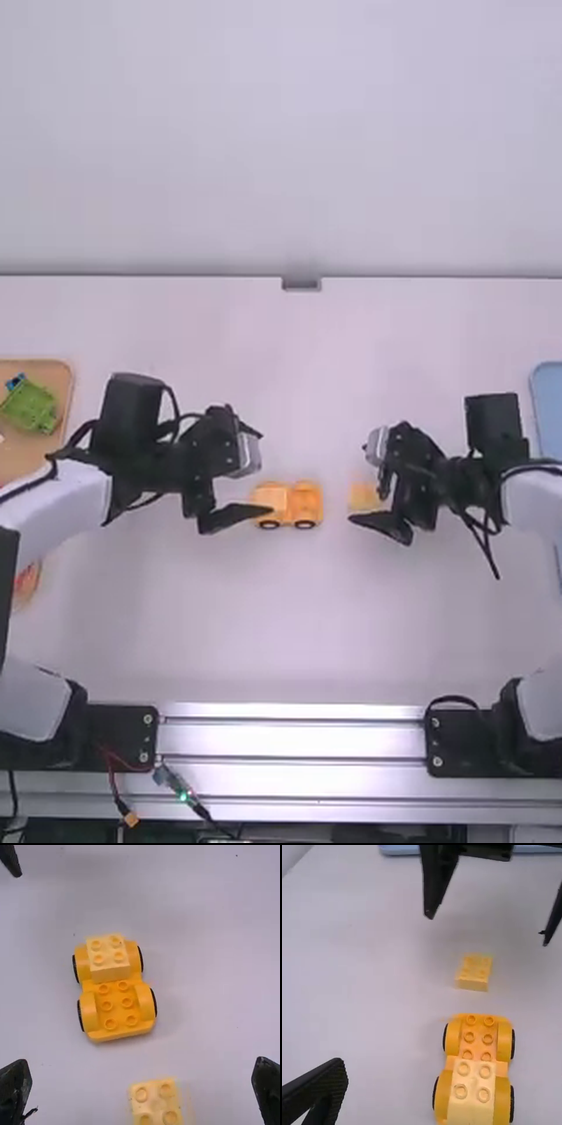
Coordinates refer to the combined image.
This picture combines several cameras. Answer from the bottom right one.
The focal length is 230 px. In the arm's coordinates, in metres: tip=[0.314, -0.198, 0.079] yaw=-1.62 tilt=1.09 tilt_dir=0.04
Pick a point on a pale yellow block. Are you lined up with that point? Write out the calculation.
Pale yellow block: pixel (472, 1097)
Going straight down, the gripper lands at: (474, 1102)
Gap right in the image: about -0.001 m
Gap up in the image: about 0.004 m
Image right, in the arm's axes = (cos(yaw), sin(yaw)) = (cos(-1.62), sin(-1.62)) = (-0.049, -0.999)
Image up, in the arm's axes = (-sin(yaw), cos(yaw)) = (0.999, -0.049)
Move = gap right * image right + gap up * image up = -0.001 * (-0.049, -0.999) + 0.004 * (0.999, -0.049) = (0.004, 0.001) m
Target = tip + move = (0.314, -0.198) + (0.004, 0.001) = (0.318, -0.197) m
Distance to move = sqrt(0.004^2 + 0.001^2) = 0.004 m
Lined up (within 0.02 m)? 0.004 < 0.02, so yes
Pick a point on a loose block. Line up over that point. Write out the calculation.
Loose block: pixel (474, 971)
Going straight down, the gripper lands at: (474, 1102)
Gap right in the image: about 0.004 m
Gap up in the image: about 0.132 m
Image right, in the arm's axes = (cos(yaw), sin(yaw)) = (cos(-1.62), sin(-1.62)) = (-0.049, -0.999)
Image up, in the arm's axes = (-sin(yaw), cos(yaw)) = (0.999, -0.049)
Move = gap right * image right + gap up * image up = 0.004 * (-0.049, -0.999) + 0.132 * (0.999, -0.049) = (0.132, -0.010) m
Target = tip + move = (0.314, -0.198) + (0.132, -0.010) = (0.446, -0.208) m
Distance to move = sqrt(0.132^2 + (-0.010)^2) = 0.132 m
Lined up before moving (within 0.02 m)? 0.132 >= 0.02, so no
